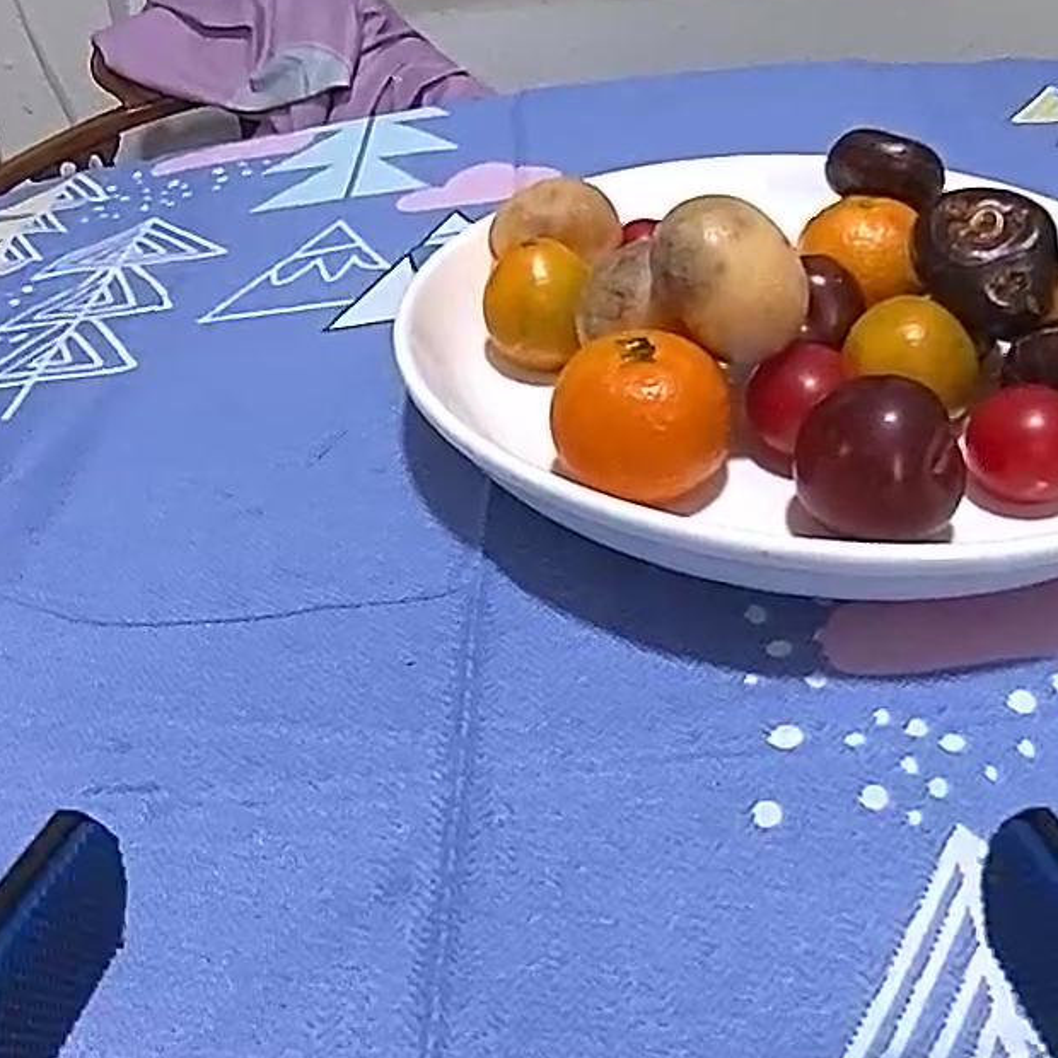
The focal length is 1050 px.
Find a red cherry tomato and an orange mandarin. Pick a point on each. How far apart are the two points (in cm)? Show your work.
Red cherry tomato: at (1024, 444), depth ≈ 24.2 cm
Orange mandarin: at (640, 415), depth ≈ 24.5 cm
Gap across the image ≈ 9.7 cm
Depth gap = 24.5 - 24.2 = 0.3 cm
Distance = √(gap across the image² + depth gap²) = √(9.7² + 0.3²) = 9.7 cm
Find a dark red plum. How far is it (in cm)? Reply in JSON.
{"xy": [879, 458], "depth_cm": 22.4}
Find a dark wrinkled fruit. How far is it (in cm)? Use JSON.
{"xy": [987, 261], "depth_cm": 26.2}
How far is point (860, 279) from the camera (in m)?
0.312
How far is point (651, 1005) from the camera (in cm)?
16.9
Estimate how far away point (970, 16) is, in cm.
130.8
